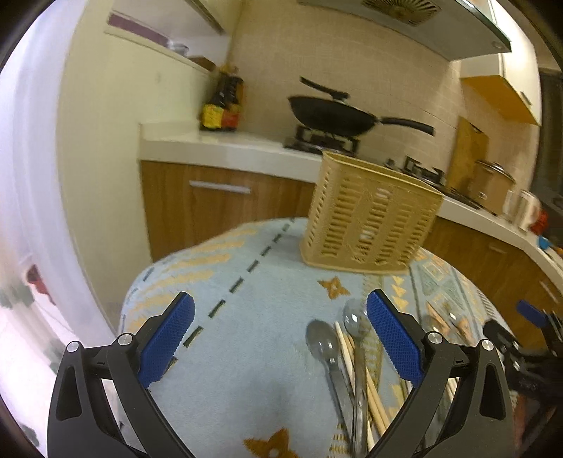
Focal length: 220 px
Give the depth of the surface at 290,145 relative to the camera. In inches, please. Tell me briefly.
About 20.2 inches from the camera.
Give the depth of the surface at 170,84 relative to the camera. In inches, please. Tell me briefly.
About 17.5 inches from the camera.
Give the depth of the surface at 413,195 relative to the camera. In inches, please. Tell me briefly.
About 9.5 inches from the camera.
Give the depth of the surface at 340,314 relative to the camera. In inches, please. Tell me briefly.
About 9.0 inches from the camera.
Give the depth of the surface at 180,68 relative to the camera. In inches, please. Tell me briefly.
About 17.9 inches from the camera.
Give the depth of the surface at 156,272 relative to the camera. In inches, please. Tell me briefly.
About 9.6 inches from the camera.
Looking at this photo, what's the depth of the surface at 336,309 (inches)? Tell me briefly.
Estimated at 9.3 inches.
